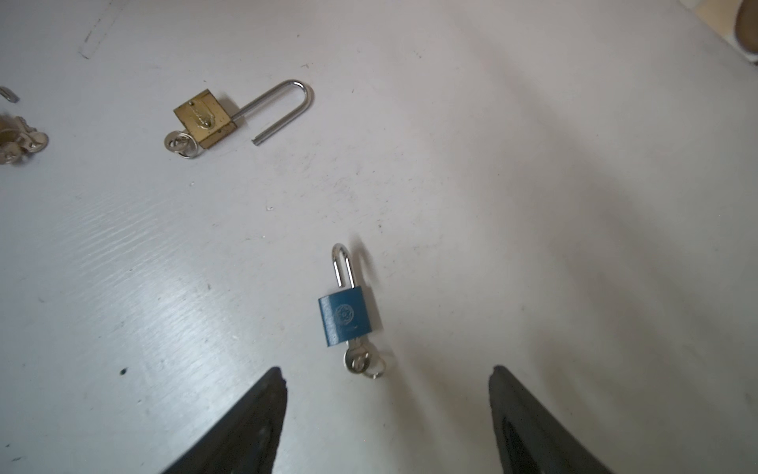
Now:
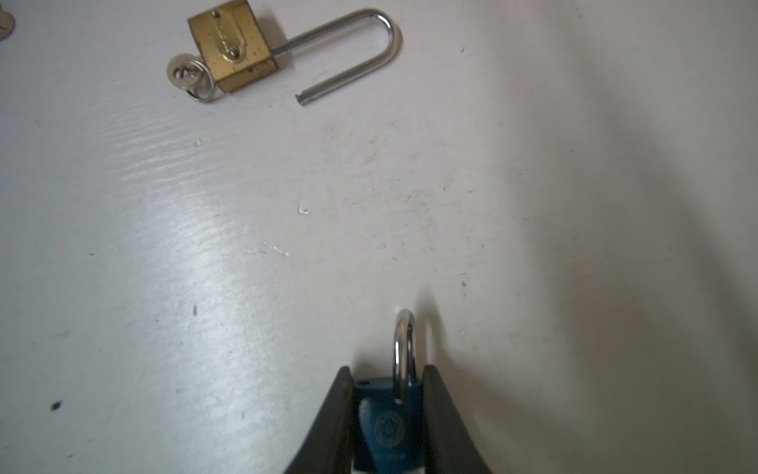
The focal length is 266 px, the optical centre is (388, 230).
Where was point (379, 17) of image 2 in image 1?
[295, 83]
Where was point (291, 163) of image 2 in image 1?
[256, 181]
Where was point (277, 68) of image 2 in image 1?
[236, 126]
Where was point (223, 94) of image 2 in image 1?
[203, 150]
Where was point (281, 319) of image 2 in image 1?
[268, 276]
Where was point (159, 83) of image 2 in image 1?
[158, 153]
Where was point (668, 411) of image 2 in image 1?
[517, 267]
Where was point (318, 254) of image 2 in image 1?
[284, 232]
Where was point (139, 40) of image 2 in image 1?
[139, 130]
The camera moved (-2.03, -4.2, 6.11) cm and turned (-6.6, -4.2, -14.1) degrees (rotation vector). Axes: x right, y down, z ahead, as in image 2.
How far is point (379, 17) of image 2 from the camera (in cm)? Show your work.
Same point in image 1: (295, 83)
Lens distortion: small, but non-square pixels can throw off triangulation
Estimated depth ≈ 12.2 cm
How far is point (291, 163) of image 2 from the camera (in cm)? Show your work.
Same point in image 1: (256, 181)
Lens distortion: small
Corrected for the turn = (256, 181) rotated by (6.6, 4.2, 14.1) degrees = (295, 122)
Parallax in y = 122 − 163 = -41 px
Pixels from centre = 122 − 230 = -108 px
Depth = (focal length × move down − pixels from centre × move ahead) ÷ parallax = (266 × (-4.2) − (-108) × 6.11) ÷ (-41) = (-1117.2 − (-659.88)) ÷ (-41) = -457.32 ÷ (-41) = 11.2 cm
